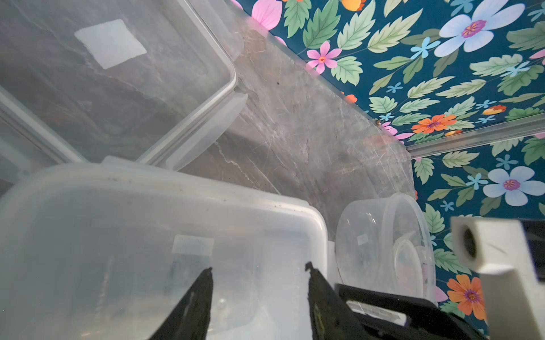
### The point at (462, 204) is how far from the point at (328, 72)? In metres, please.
About 0.517 metres, straight-line.

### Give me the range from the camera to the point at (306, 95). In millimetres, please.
Looks like 266 millimetres.

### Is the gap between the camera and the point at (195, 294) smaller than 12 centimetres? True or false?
True.

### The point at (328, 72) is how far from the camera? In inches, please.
Roughly 13.2 inches.

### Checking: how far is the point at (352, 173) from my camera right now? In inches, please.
That's 12.1 inches.

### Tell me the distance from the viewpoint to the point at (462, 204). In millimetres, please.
509 millimetres or so.

